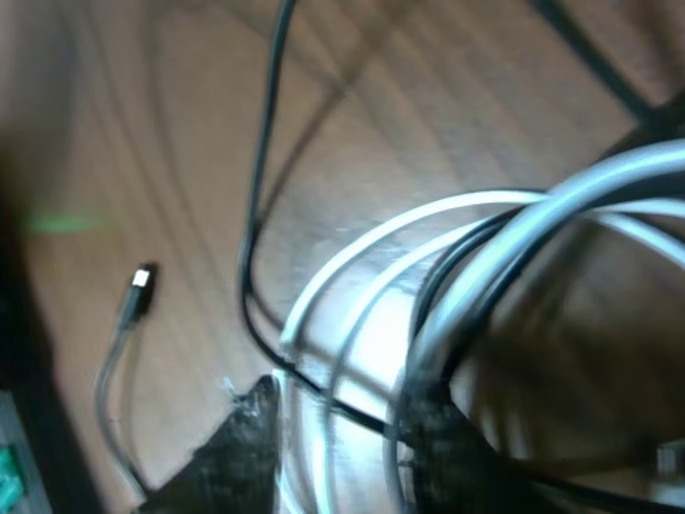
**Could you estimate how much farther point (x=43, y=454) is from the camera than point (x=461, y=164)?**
9.3 cm.

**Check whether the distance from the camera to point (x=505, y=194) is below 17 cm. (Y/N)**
Y.

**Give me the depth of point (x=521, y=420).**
10.6 cm.

